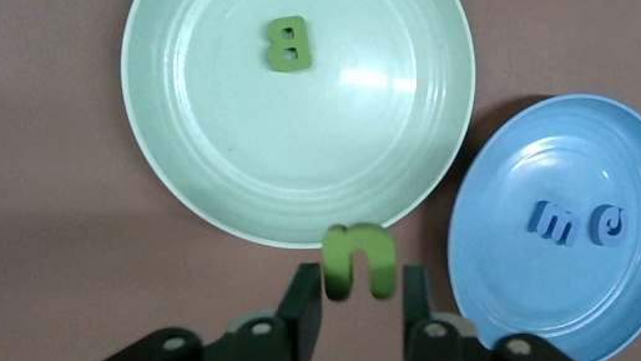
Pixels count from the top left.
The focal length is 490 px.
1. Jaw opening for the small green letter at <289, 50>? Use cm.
About 2.1 centimetres.
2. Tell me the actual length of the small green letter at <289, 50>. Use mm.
About 31 millimetres.
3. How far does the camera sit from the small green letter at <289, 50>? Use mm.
About 280 millimetres.
